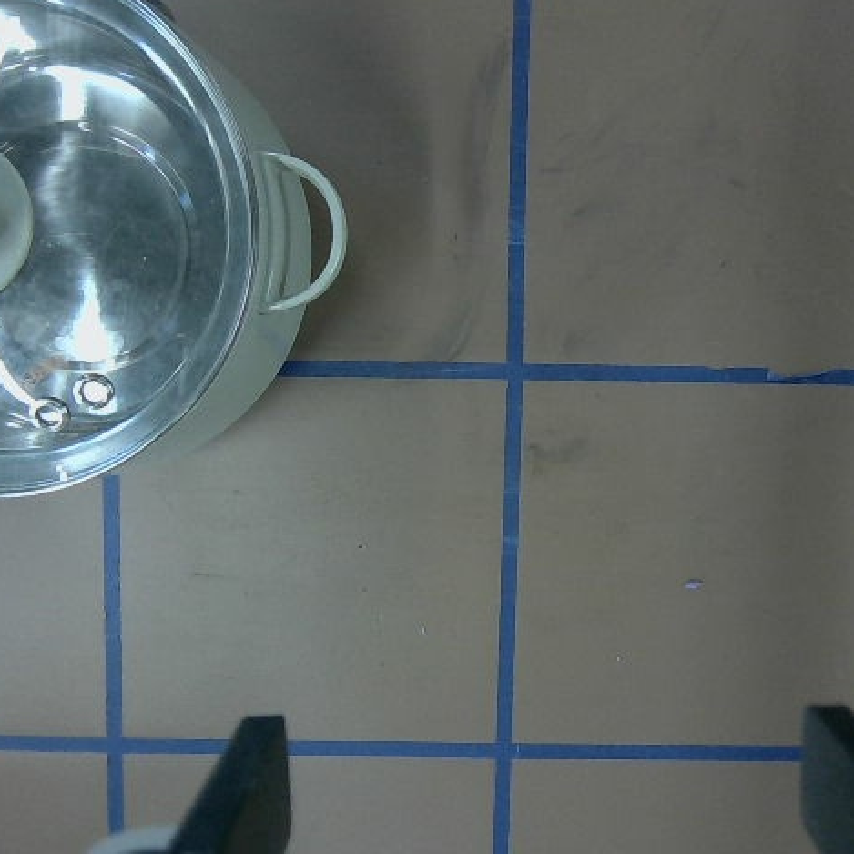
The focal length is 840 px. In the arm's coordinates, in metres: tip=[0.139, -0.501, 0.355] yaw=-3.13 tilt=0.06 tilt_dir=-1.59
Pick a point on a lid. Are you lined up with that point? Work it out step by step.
Lid: pixel (73, 190)
Where the gripper would land: (496, 491)
Offset right in the image ≈ -0.203 m
Offset up in the image ≈ 0.160 m
Image right, in the arm's axes = (cos(yaw), sin(yaw)) = (cos(-3.13), sin(-3.13)) = (-1.000, -0.012)
Image up, in the arm's axes = (-sin(yaw), cos(yaw)) = (0.012, -1.000)
Move = offset right * image right + offset up * image up = -0.203 * (-1.000, -0.012) + 0.160 * (0.012, -1.000) = (0.205, -0.158) m
New position = tip + move = (0.139, -0.501) + (0.205, -0.158) = (0.344, -0.659) m
Length of the move = sqrt(0.205^2 + (-0.158)^2) = 0.259 m
Lined up (within 0.02 m)? 0.259 >= 0.02, so no
